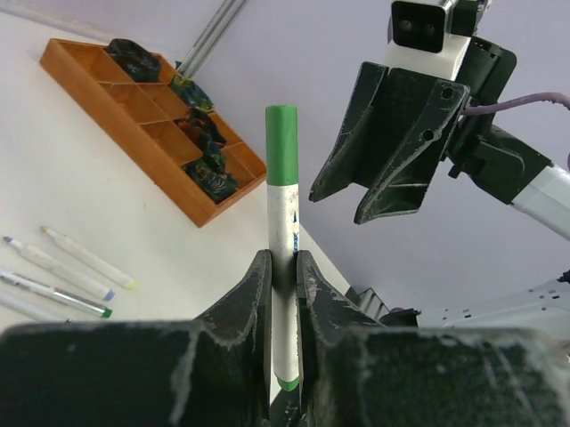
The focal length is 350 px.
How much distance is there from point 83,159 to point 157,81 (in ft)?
0.843

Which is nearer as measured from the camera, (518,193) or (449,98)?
(449,98)

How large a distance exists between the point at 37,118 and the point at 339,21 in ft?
2.005

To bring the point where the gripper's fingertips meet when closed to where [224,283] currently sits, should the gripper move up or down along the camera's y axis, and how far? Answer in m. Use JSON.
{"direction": "down", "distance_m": 0.082}

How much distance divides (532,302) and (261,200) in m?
0.499

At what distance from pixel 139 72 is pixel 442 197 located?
63.6cm

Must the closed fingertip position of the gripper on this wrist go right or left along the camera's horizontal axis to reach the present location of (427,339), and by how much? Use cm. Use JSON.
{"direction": "right", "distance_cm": 1.6}

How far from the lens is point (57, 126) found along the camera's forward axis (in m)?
0.463

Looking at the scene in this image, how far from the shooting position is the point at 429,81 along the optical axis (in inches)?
10.27

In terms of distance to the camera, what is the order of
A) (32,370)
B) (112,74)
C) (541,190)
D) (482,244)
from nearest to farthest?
(32,370)
(541,190)
(112,74)
(482,244)

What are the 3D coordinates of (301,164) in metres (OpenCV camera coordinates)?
(0.027, -0.119, 0.849)

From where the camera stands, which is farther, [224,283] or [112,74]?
[112,74]

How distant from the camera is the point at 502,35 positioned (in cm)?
66.0

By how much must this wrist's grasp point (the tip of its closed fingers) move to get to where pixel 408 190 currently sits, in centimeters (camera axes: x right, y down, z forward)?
(9.4, -3.6, 12.0)

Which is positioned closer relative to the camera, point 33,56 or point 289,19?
point 33,56

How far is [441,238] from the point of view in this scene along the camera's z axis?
75.8cm

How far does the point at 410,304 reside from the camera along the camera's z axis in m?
0.812

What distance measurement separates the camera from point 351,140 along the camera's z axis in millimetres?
267

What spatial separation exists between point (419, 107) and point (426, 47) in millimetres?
45

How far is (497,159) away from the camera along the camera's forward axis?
1.070 feet

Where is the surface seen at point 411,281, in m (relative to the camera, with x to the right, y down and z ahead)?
(0.279, 0.159, 0.801)

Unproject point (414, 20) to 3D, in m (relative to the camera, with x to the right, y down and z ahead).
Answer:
(0.091, -0.141, 0.251)

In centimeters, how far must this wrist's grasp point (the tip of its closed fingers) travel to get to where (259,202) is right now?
58.5

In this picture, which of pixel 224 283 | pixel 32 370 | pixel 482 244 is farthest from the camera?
pixel 482 244

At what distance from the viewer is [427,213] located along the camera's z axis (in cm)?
75.9

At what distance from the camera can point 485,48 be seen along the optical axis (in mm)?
299

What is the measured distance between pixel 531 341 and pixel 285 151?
108 millimetres
